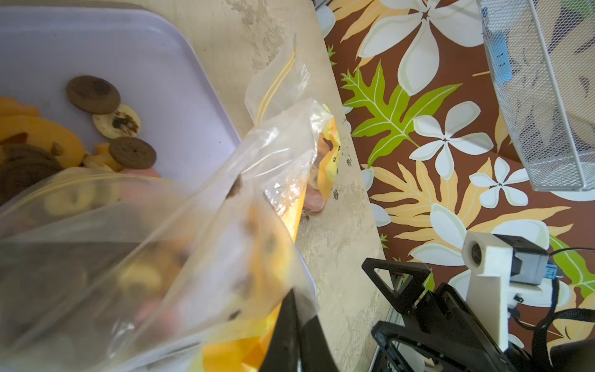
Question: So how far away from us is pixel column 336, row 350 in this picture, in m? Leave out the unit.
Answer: 0.353

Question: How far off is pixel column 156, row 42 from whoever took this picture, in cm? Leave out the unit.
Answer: 20.4

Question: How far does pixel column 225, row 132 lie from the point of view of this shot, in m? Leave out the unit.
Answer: 0.247

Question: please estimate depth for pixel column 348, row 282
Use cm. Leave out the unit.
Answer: 40.9

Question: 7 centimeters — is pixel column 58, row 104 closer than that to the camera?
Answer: No.

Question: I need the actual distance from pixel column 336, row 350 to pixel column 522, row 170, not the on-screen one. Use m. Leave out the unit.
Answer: 0.457

